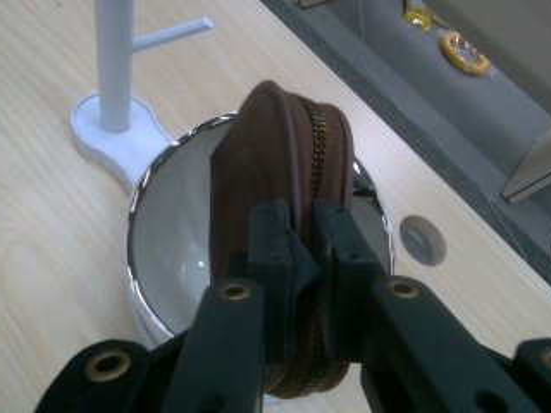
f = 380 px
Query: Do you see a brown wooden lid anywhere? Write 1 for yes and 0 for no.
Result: 0
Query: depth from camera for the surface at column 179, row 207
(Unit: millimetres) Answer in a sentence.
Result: I'd estimate 187 mm.
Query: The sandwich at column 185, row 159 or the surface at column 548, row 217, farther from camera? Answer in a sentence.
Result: I don't see a sandwich.
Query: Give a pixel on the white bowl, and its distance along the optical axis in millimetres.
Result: column 183, row 233, 191 mm
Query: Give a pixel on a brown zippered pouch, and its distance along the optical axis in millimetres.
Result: column 278, row 164, 124 mm
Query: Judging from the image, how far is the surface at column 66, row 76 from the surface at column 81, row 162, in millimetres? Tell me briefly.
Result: Around 79 mm, point to point.
